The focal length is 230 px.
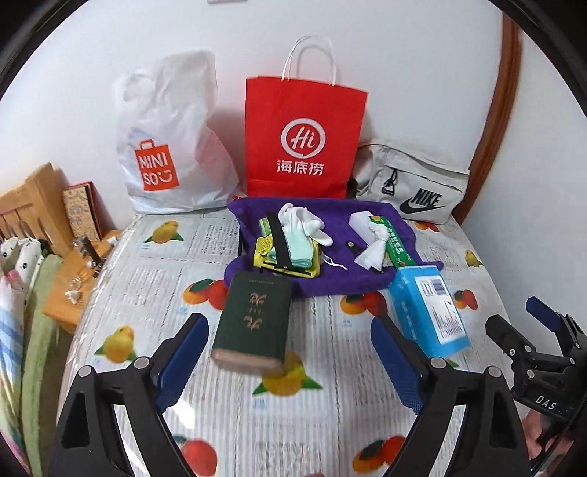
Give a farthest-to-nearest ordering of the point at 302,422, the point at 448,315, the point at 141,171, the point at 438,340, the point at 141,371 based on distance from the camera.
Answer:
the point at 141,171
the point at 448,315
the point at 438,340
the point at 302,422
the point at 141,371

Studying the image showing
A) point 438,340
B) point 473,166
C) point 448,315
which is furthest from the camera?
point 473,166

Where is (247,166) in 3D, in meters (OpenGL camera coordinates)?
(-0.090, 0.187, -0.446)

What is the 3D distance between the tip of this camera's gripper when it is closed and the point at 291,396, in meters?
0.178

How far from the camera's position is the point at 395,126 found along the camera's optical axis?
1.577ft

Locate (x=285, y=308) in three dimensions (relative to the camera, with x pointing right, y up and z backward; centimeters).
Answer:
(-0.4, -6.2, -25.9)

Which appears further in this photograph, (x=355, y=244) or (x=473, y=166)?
(x=473, y=166)

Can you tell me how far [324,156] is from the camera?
422 millimetres

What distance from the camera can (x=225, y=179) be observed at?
0.434 metres

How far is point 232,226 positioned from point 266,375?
11.32 inches

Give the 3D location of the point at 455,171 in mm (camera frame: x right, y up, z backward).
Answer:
(433, 217, -442)

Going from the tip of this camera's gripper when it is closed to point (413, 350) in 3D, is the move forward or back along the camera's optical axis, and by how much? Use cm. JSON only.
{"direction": "back", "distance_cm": 5.2}

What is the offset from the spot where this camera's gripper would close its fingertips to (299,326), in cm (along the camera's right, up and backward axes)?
(1.4, -6.6, -18.0)

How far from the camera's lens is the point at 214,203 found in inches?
17.33

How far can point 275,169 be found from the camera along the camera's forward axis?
0.448 metres

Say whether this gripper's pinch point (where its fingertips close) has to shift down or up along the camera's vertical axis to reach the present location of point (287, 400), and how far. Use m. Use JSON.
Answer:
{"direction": "down", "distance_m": 0.144}

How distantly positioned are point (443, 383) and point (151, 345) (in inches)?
12.92

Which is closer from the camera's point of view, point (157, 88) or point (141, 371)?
point (141, 371)

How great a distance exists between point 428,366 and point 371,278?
27.8 centimetres

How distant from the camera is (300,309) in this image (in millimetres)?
329

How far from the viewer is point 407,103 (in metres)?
0.429

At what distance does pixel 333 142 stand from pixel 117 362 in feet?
1.742

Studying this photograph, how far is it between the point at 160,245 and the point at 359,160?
477 millimetres

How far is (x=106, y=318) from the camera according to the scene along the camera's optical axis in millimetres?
264

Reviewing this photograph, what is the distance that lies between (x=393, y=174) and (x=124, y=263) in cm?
59.6

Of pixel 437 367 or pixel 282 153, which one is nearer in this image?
pixel 437 367

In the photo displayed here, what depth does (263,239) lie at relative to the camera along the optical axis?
1.149 ft
